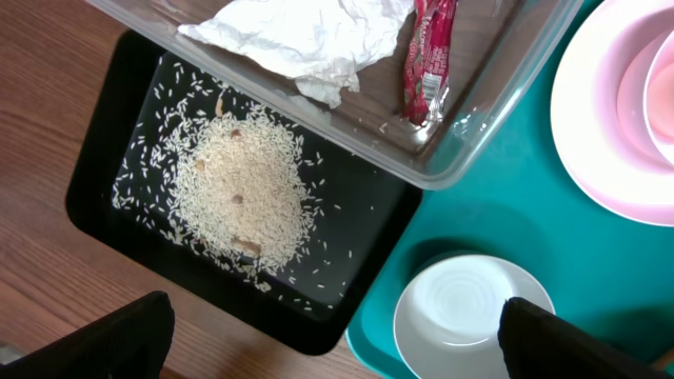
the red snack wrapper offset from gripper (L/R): 2.4 in right.
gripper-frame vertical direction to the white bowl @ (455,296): Down.
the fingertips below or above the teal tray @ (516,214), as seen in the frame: Below.
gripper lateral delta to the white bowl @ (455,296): 4.0 in right.
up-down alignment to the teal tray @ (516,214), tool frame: 3.0 in down.
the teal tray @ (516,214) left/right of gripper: Right.
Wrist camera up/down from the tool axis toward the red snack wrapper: Up.
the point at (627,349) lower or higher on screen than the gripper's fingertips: Lower.
